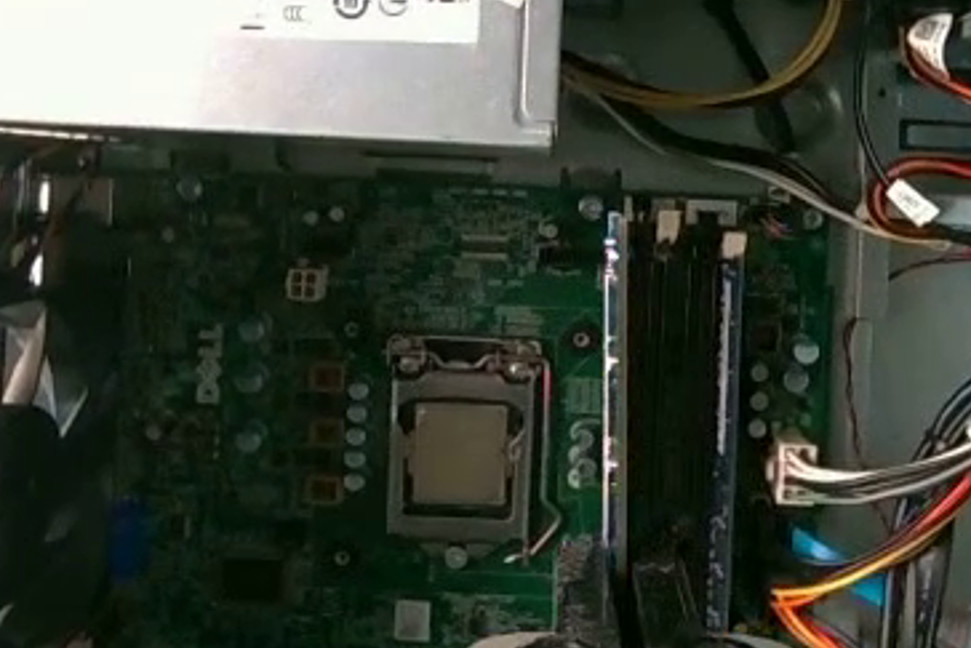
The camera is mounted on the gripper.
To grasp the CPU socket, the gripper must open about 46 mm.
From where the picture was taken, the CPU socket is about 342 mm away.
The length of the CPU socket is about 67 mm.
